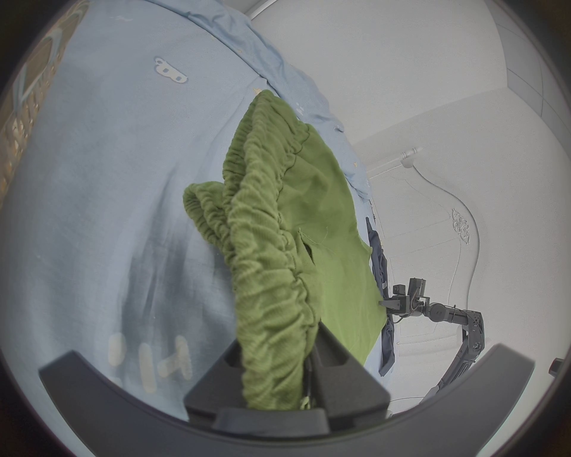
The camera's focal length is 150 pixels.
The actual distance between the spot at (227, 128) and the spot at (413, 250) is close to 43.3 inches.
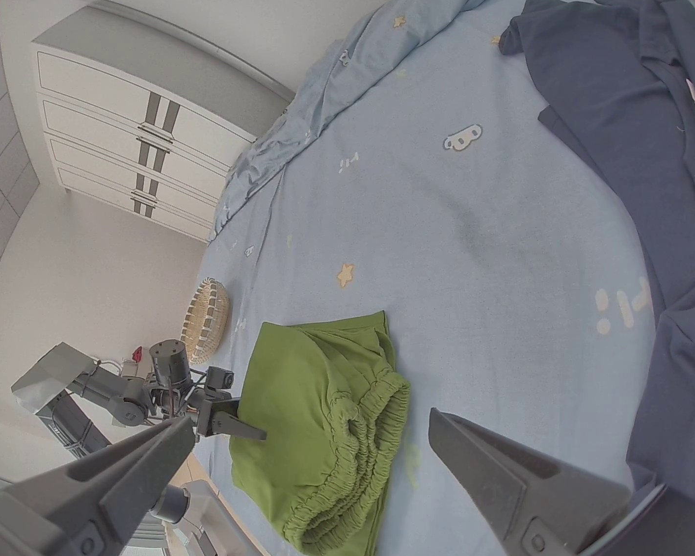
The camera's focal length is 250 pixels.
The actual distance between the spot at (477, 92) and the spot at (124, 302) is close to 131.4 inches.
